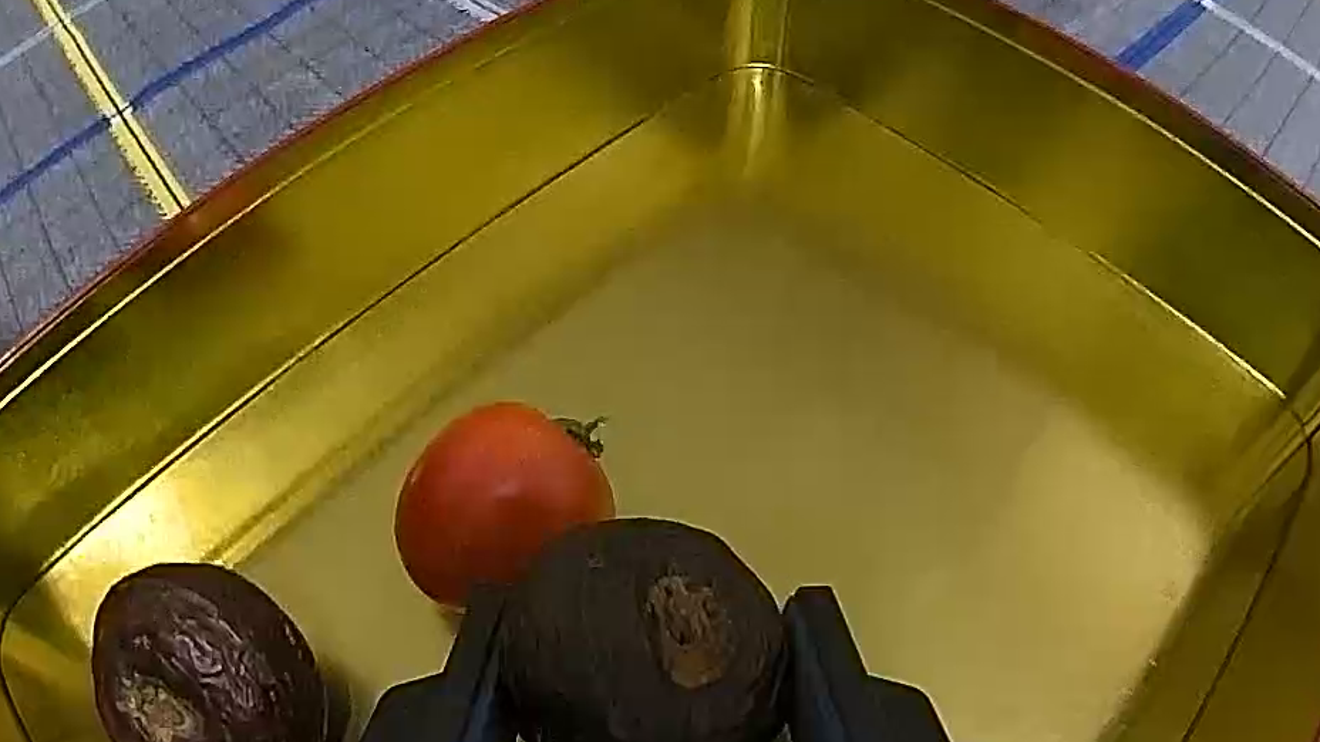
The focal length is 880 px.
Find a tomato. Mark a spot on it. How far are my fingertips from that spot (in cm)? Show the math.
Where the fingertips would meet: pixel (654, 627), depth ~ 12.9 cm
Tomato: pixel (490, 496), depth ~ 12.3 cm
Forward = object depth - fingertip depth = 12.3 - 12.9 = -0.6 cm
Right of the fingertips ~ -2.4 cm
Down from the fingertips ~ -2.1 cm
Total distance = sqrt(forward**2 + right**2 + down**2) = sqrt((-0.6)**2 + (-2.4)**2 + (-2.1)**2) = 3.2 cm
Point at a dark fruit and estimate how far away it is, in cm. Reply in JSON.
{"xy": [640, 660], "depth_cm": 9.6}
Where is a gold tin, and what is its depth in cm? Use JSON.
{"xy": [942, 49], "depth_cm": 17.7}
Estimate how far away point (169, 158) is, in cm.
21.4
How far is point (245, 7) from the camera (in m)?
0.26
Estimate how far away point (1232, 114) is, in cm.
22.0
